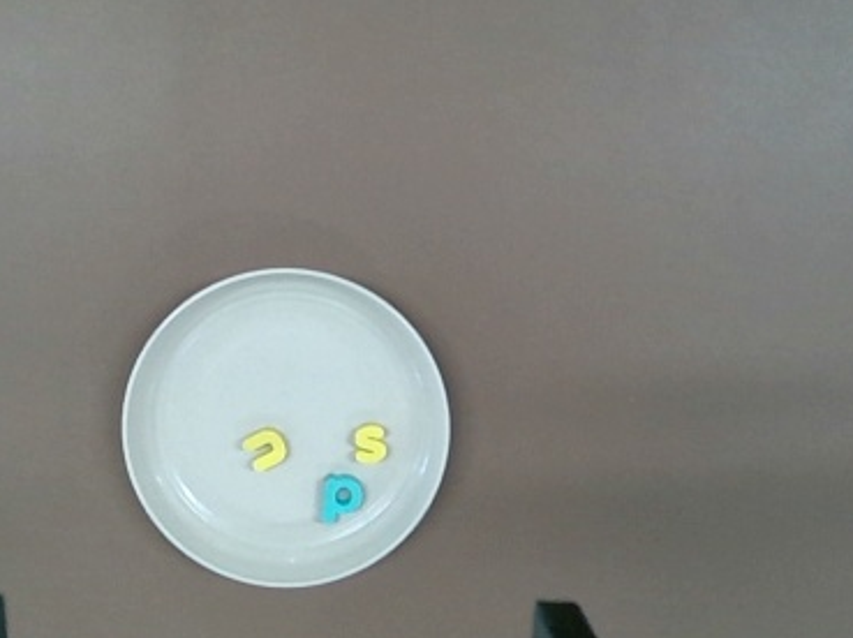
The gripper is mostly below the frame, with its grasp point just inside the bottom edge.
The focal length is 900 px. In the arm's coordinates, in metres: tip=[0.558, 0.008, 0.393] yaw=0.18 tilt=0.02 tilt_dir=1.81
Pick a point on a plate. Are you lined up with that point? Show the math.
Plate: at (287, 401)
Where the gripper would land: (313, 334)
Offset right in the image ≈ -0.018 m
Offset up in the image ≈ -0.041 m
Image right, in the arm's axes = (cos(yaw), sin(yaw)) = (cos(0.18), sin(0.18)) = (0.984, 0.179)
Image up, in the arm's axes = (-sin(yaw), cos(yaw)) = (-0.179, 0.984)
Move = offset right × image right + offset up × image up = -0.018 × (0.984, 0.179) + (-0.041) × (-0.179, 0.984) = (-0.010, -0.044) m
Target = tip + move = (0.558, 0.008) + (-0.010, -0.044) = (0.548, -0.036) m
Length of the move = √((-0.010)² + (-0.044)²) = 0.045 m
Lined up (within 0.02 m)? 0.045 ≥ 0.02, so no
